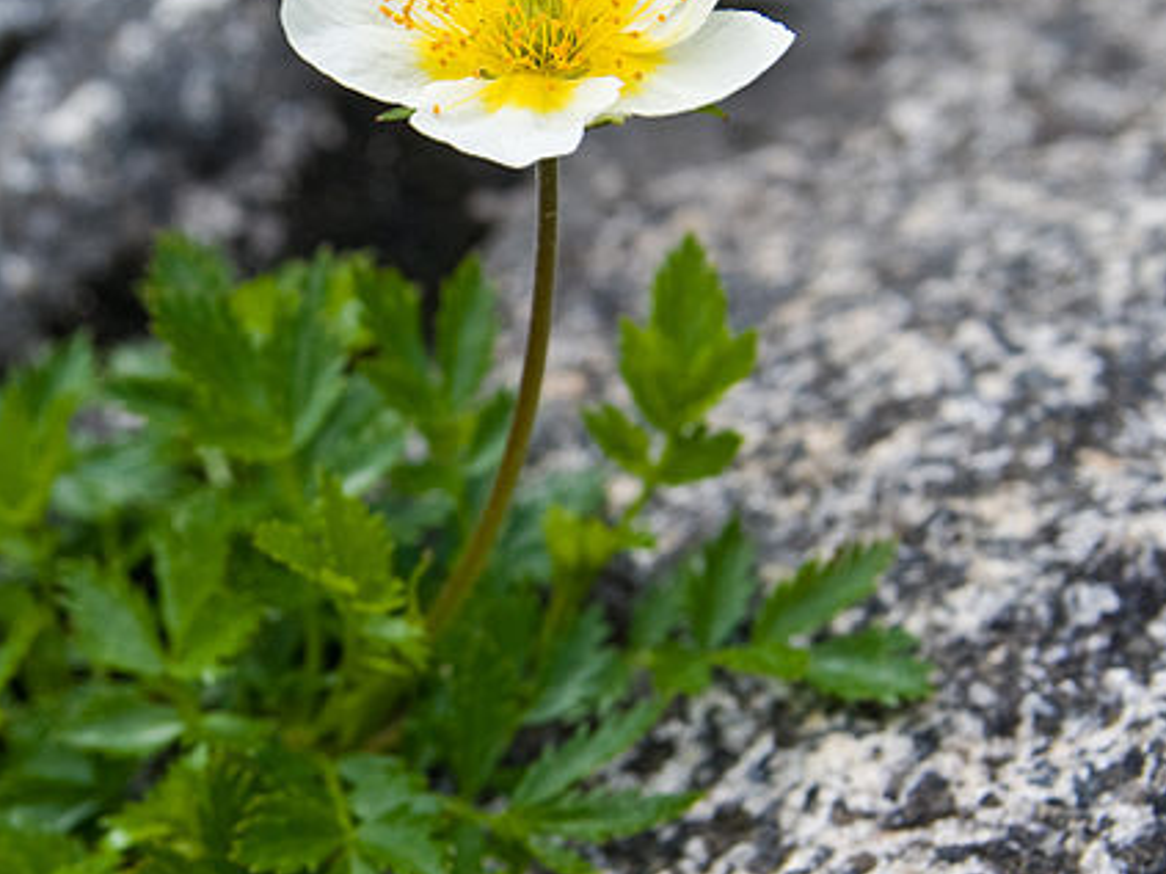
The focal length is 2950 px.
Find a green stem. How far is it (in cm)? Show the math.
Position in the image: (522, 409)
Edge pixels: (434, 635), (555, 161)
Span in pixels = sqrt((555 - 434)**2 + (635 - 161)**2) = 489 px
Physical span ~ 3.2 cm
Depth = focal length * physical span / span in pixels = 2950 * 3.2 / 489 = 19.3 cm
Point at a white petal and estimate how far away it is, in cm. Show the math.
Position in the image: (511, 125)
Edge pixels: (414, 125), (613, 103)
Span in pixels = sqrt((613 - 414)**2 + (125 - 103)**2) = 200 px
Physical span ~ 1.2 cm
Depth = focal length * physical span / span in pixels = 2950 * 1.2 / 200 = 17.7 cm
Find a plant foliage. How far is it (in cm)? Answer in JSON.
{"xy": [108, 748], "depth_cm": 19.6}
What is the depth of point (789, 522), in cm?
21.4
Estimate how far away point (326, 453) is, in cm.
20.5
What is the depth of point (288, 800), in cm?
18.7
